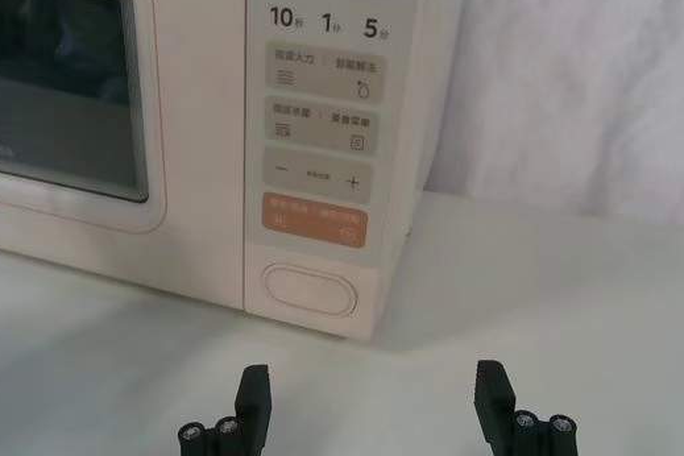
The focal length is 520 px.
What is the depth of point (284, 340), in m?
0.320
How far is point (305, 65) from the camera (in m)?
0.244
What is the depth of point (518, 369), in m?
0.318
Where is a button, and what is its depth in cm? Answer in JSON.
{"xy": [311, 289], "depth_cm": 29.8}
